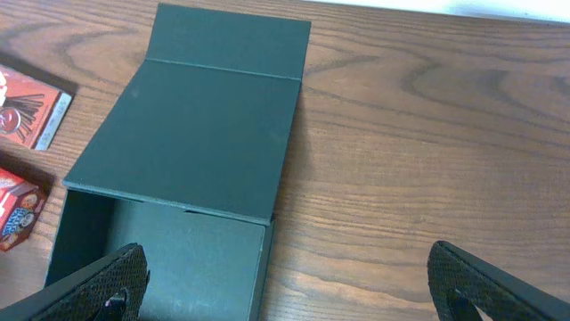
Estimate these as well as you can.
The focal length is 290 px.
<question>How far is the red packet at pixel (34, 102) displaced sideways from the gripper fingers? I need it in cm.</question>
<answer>left 30.5 cm</answer>
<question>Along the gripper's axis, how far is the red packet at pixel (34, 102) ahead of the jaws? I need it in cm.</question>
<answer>27.2 cm</answer>
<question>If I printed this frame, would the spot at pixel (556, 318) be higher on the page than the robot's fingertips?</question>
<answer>no</answer>
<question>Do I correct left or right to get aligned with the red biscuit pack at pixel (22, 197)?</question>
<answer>left</answer>
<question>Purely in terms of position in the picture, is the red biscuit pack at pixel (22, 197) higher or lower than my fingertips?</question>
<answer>higher</answer>
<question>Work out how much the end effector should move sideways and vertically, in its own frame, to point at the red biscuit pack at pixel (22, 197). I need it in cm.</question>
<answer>left 29.7 cm and down 10.4 cm</answer>
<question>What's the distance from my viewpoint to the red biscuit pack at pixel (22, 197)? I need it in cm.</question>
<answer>32.6 cm</answer>
